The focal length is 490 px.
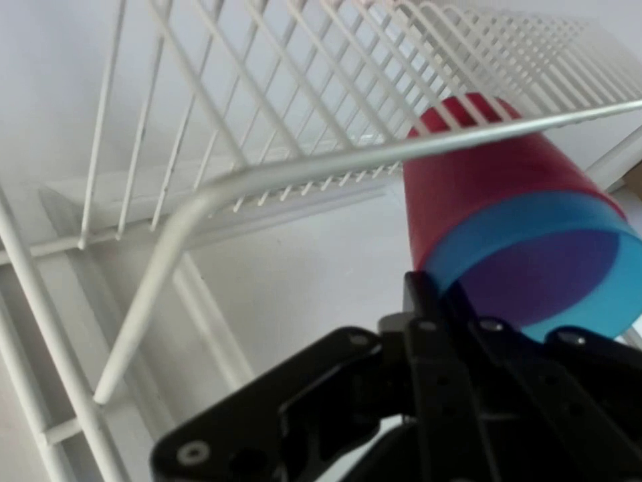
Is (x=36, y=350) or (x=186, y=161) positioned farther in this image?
(x=186, y=161)

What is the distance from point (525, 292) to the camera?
0.19 meters

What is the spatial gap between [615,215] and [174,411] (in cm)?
16.3

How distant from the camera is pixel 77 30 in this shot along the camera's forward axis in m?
0.26

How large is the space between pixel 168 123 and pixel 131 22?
0.250 ft

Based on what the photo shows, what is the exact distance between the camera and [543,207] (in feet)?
0.46

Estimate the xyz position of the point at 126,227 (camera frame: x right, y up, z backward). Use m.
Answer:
(-0.081, 0.005, -0.210)

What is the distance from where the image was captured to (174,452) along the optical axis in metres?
0.09

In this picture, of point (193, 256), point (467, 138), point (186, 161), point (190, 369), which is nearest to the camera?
point (467, 138)

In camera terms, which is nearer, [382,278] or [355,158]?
[355,158]

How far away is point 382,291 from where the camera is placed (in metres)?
0.25

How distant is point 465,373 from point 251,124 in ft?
0.64

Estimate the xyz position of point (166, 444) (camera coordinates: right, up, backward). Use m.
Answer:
(-0.027, -0.035, -0.087)

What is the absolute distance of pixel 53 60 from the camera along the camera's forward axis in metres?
0.24

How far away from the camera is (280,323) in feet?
0.72

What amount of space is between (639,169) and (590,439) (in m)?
0.86

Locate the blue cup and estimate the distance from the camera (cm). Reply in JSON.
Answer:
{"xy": [534, 212], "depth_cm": 14.0}

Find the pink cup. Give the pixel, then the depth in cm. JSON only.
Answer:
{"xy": [501, 170], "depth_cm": 15.5}

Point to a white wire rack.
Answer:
(315, 168)

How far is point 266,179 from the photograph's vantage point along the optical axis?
8.5 cm
